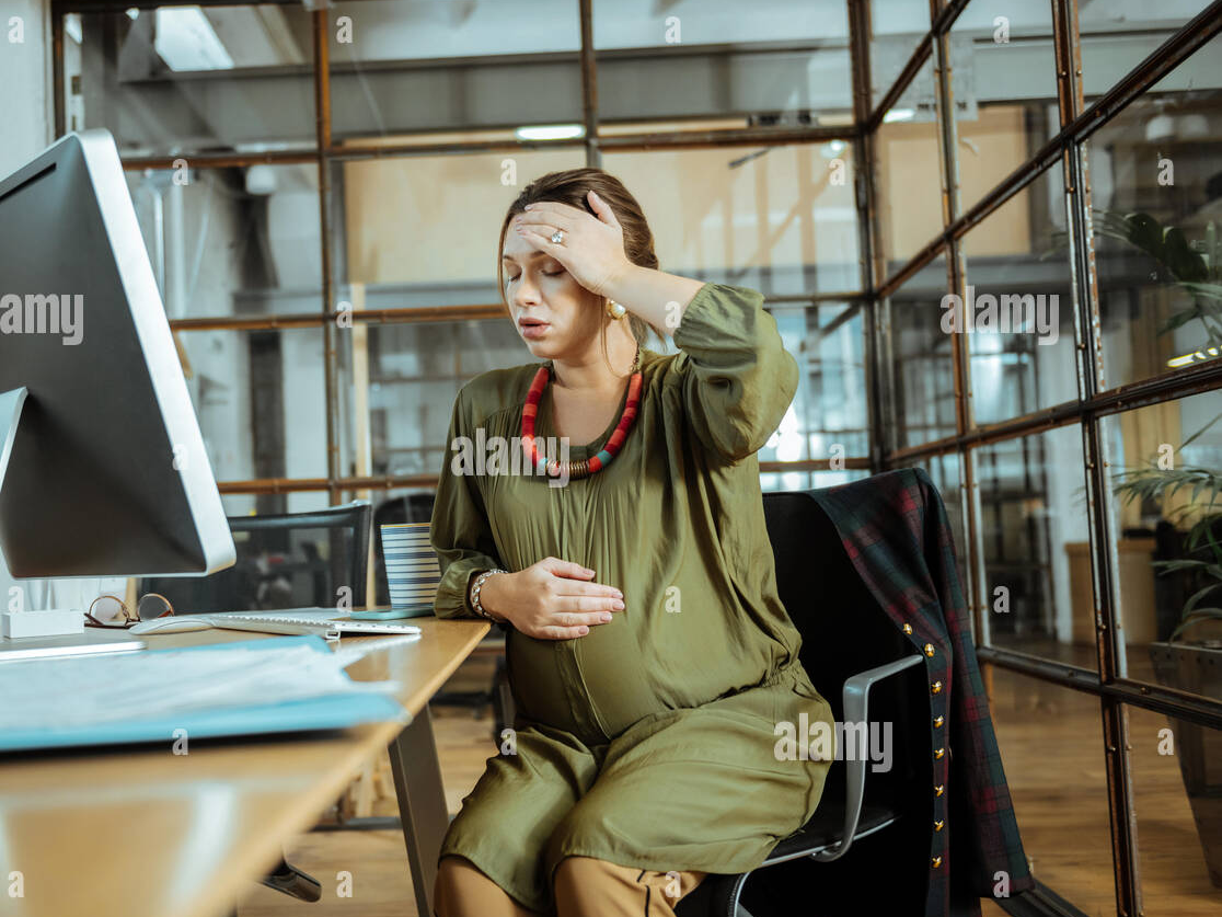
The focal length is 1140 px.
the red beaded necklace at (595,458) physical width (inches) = 6.7
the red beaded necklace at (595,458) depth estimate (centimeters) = 160.4
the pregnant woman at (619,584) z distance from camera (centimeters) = 154.3
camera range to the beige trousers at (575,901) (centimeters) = 128.1
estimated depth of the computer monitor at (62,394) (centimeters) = 120.5
